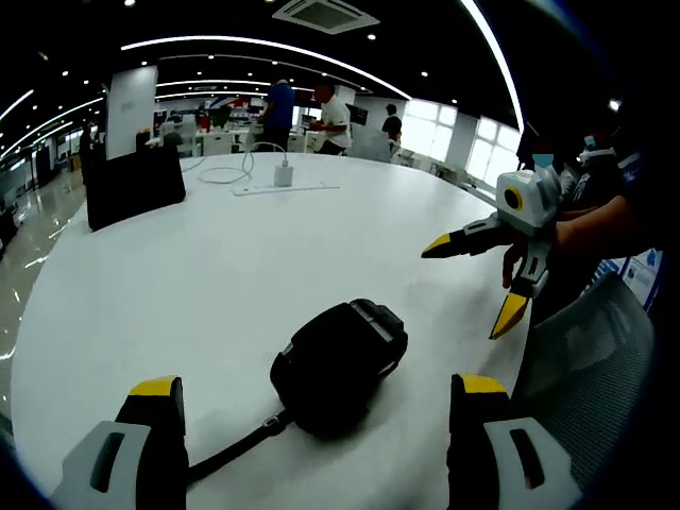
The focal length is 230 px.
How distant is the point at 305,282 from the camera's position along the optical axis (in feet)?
0.855

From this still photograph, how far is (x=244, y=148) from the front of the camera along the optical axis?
2.824 m

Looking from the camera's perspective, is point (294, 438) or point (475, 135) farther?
point (475, 135)

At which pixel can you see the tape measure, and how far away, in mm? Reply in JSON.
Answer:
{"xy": [340, 362], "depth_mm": 102}

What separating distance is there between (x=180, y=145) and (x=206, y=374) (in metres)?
3.105

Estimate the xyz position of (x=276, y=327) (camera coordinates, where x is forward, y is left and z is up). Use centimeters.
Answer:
(20.1, 4.7, -5.4)

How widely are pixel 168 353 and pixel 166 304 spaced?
2.39 inches

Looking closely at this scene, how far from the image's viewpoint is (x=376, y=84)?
13.916 ft

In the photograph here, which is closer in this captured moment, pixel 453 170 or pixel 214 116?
pixel 214 116

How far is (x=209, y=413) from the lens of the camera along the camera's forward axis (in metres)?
0.121

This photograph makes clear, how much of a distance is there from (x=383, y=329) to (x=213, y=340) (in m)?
0.146

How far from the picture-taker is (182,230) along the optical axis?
0.985 feet

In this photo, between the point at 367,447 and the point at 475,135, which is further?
the point at 475,135

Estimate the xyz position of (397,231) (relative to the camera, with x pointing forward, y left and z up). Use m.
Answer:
(0.437, -0.140, 0.076)

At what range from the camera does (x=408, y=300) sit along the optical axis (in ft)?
0.876

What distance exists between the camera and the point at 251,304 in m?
0.217

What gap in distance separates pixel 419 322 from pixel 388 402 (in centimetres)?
10.8

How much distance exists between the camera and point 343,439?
12.8 cm
